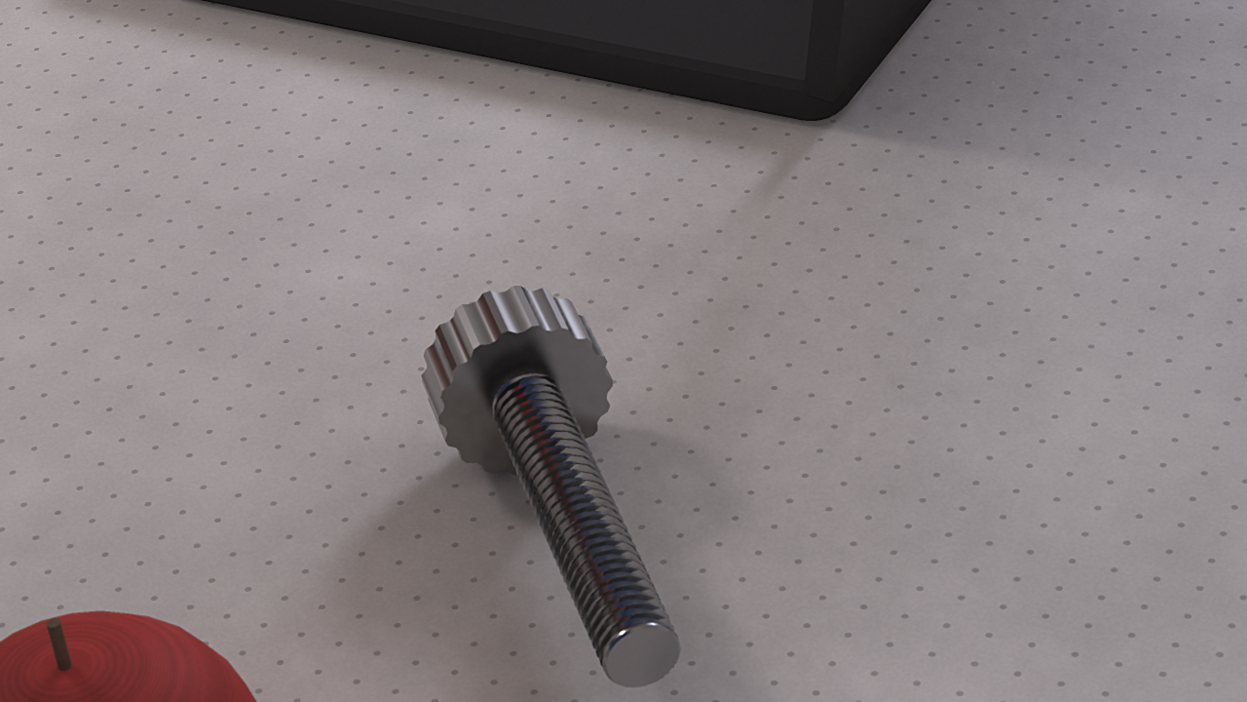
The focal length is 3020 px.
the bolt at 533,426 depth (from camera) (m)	0.625
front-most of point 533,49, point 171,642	point 171,642
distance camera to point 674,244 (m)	0.719
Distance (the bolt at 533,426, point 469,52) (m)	0.195
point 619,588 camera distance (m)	0.580
